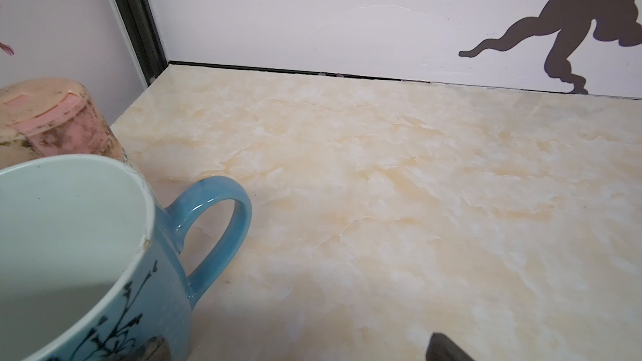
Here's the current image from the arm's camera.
- Is the blue mug at [30, 260] located at a straight-line distance of at most 25 cm from the gripper's fingertips? Yes or no?
= yes
- In the wrist camera image, which vertical direction is the pink-capped jar at [38, 122] from the blue mug at [30, 260]? Reply with down or up.
= up
- For avoiding the pink-capped jar at [38, 122], which lateral direction is correct for the gripper?
= right
